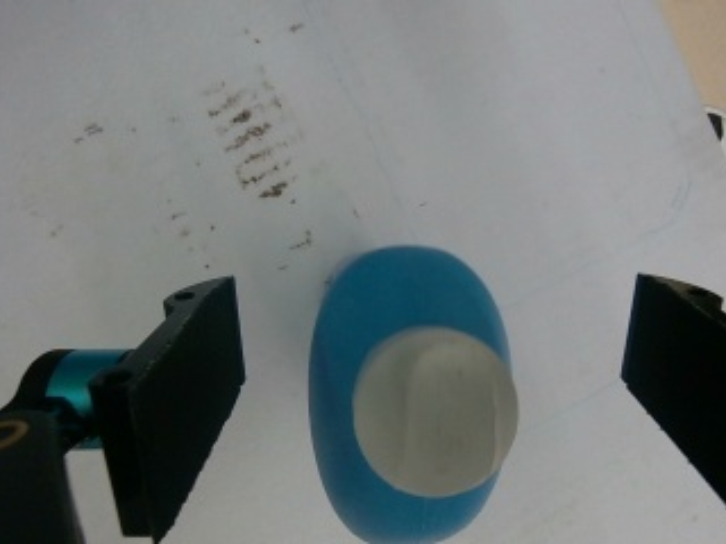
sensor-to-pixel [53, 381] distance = 2.9 inches
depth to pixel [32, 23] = 10.7 inches
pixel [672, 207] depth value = 12.1 inches
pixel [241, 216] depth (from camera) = 11.2 inches
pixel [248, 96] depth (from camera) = 11.1 inches
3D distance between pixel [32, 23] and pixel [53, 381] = 11.1 inches
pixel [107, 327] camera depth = 11.0 inches
